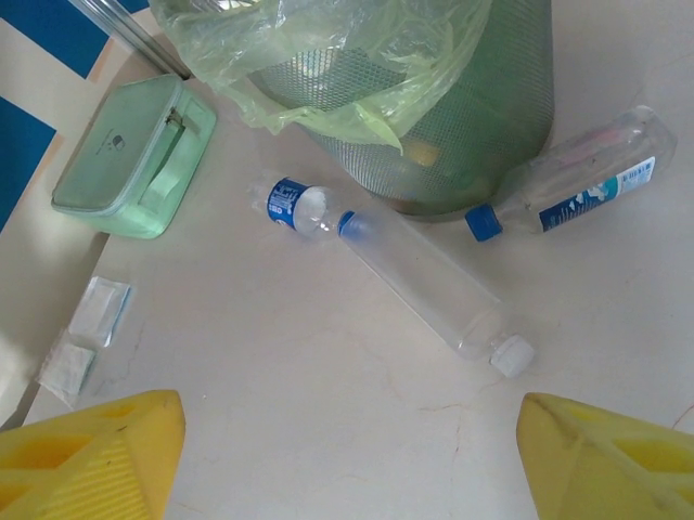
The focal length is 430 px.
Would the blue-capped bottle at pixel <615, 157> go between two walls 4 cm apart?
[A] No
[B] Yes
[A]
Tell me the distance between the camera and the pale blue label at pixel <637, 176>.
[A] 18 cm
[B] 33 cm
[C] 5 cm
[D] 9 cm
[B]
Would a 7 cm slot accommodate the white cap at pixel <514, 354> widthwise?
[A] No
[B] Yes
[B]
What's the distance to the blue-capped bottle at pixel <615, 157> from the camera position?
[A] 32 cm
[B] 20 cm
[A]
